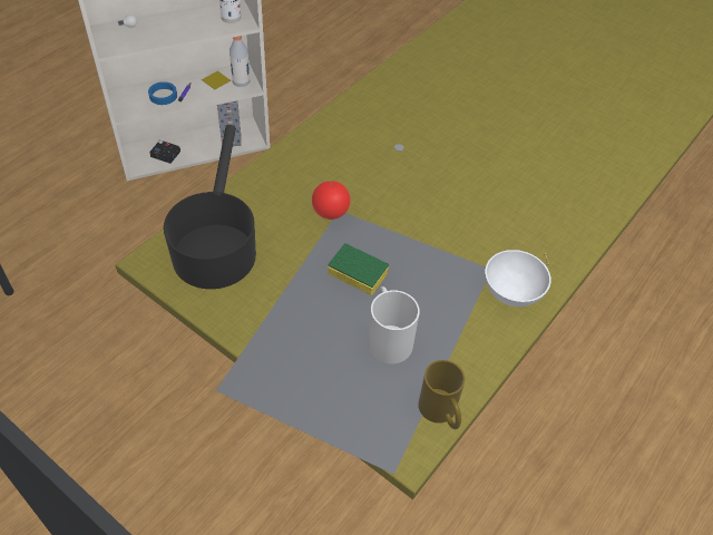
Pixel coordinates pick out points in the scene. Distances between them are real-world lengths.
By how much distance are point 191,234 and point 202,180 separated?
1.296 meters

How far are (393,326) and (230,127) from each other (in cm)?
53.5

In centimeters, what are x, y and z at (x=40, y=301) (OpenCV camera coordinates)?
(-100.3, 10.8, 243.8)

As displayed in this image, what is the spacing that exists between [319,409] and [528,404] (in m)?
1.132

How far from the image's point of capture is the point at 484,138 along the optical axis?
5.822 ft

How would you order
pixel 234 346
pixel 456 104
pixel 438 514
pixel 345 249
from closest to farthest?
pixel 234 346 → pixel 345 249 → pixel 456 104 → pixel 438 514

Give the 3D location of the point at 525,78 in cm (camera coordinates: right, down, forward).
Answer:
(42.2, -47.2, 192.1)

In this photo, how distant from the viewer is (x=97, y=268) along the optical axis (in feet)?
8.303

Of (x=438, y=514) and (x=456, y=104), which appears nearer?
(x=456, y=104)

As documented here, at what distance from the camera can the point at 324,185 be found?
155.8cm

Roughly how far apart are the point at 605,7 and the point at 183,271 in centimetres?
142.8

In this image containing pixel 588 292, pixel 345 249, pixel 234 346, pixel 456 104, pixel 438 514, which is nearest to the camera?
pixel 234 346

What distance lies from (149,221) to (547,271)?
162.2 cm

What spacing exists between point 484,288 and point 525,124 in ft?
1.674

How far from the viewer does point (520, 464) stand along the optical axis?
2164 millimetres

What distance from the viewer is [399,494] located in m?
2.094

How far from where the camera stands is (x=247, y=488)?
2.086 meters

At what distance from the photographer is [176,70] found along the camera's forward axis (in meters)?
2.723

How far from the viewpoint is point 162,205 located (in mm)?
2715

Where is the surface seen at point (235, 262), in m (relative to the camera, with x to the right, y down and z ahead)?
(-0.226, -0.009, 1.438)

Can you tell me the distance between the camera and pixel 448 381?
132.5 centimetres

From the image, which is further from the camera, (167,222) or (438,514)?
(438,514)

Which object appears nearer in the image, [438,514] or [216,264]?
[216,264]
